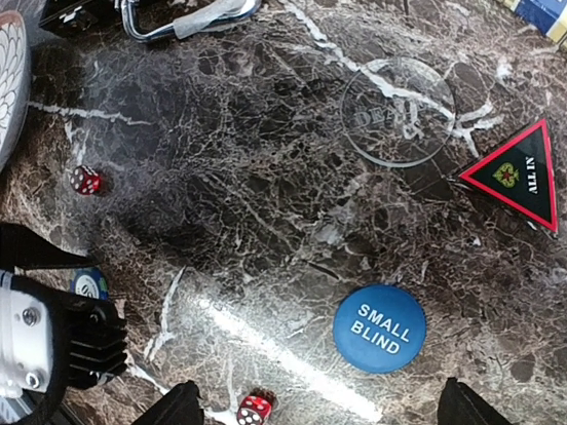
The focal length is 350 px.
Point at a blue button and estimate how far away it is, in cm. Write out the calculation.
Location: (380, 323)
Edges: (334, 329), (425, 329)
Size in pixels = 425 - 334 = 91 px
True size ~ 4.8 cm
Distance = focal length * true size / size in pixels = 350 * 4.8 / 91 = 18.5 cm
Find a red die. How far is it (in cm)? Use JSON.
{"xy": [85, 180], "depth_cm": 20.0}
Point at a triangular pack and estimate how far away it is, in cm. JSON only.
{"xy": [517, 174], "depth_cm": 15.8}
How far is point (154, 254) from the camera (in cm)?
20.4
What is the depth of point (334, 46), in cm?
18.5
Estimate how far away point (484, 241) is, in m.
0.170
